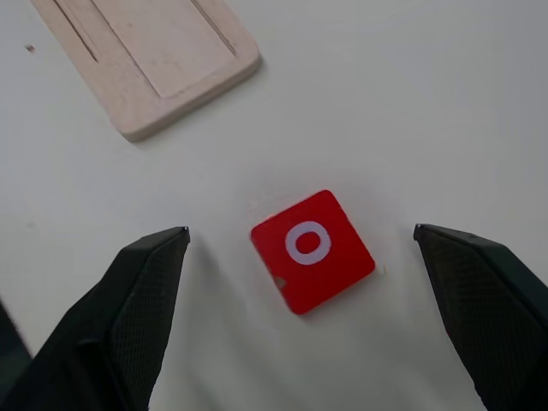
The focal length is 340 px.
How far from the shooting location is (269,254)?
10.2cm

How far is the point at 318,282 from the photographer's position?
10.2cm

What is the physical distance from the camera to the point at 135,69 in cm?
13.1

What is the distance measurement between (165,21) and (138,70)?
0.079 feet

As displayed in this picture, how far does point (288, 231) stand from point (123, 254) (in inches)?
1.92

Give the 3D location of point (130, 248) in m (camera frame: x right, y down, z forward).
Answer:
(-0.031, 0.010, 0.076)

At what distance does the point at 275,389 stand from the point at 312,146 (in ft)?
0.282

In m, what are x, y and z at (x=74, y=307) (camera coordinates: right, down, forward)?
(-0.035, 0.019, 0.061)

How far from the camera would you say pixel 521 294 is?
2.43 inches

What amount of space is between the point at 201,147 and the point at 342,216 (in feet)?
0.197

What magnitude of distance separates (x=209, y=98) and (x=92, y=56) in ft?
0.159

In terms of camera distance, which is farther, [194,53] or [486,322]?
[194,53]

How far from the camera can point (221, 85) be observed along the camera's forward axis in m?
0.132

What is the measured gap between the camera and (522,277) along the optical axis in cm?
6.5

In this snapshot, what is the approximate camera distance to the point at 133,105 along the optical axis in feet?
0.418

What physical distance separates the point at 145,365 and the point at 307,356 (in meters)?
0.058

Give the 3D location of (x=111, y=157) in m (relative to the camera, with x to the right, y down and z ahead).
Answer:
(-0.060, -0.018, 0.128)

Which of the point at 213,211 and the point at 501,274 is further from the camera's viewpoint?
the point at 213,211

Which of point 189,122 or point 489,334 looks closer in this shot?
point 489,334

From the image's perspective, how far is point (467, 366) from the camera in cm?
7.5

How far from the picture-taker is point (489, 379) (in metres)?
0.068
